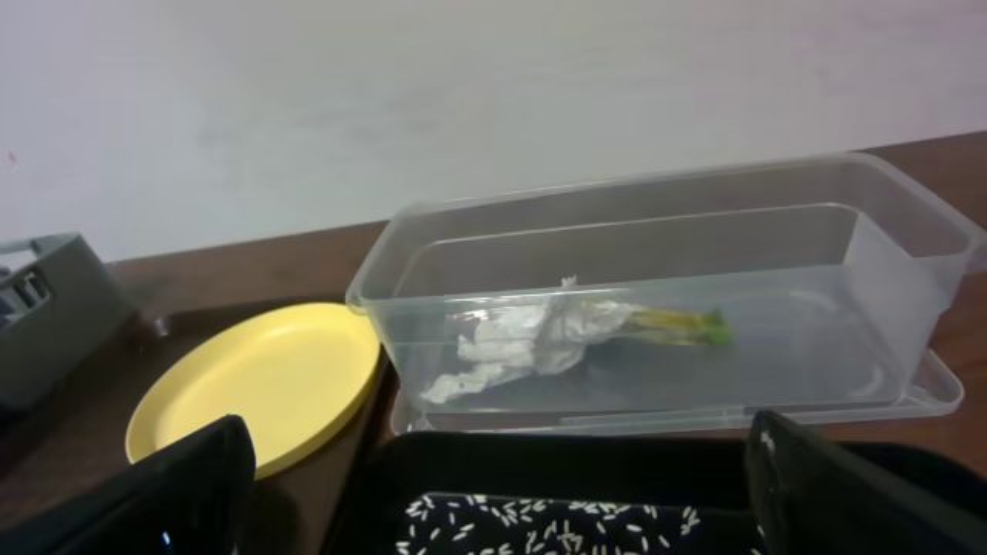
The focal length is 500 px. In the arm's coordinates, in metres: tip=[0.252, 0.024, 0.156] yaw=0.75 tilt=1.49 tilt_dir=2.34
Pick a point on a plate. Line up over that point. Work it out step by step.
Plate: at (279, 372)
Where the gripper would land: below the picture
Offset right in the picture ≈ -0.208 m
Offset up in the picture ≈ 0.247 m
Picture right, in the arm's axes = (cos(yaw), sin(yaw)) = (cos(0.75), sin(0.75)) = (0.732, 0.682)
Picture up, in the arm's axes = (-sin(yaw), cos(yaw)) = (-0.682, 0.732)
Move = offset right * picture right + offset up * picture up = -0.208 * (0.732, 0.682) + 0.247 * (-0.682, 0.732) = (-0.321, 0.039) m
New position = tip + move = (0.252, 0.024) + (-0.321, 0.039) = (-0.069, 0.063) m
Distance to move = sqrt((-0.321)^2 + 0.039^2) = 0.323 m
Already lined up (within 0.02 m)? 0.323 >= 0.02, so no
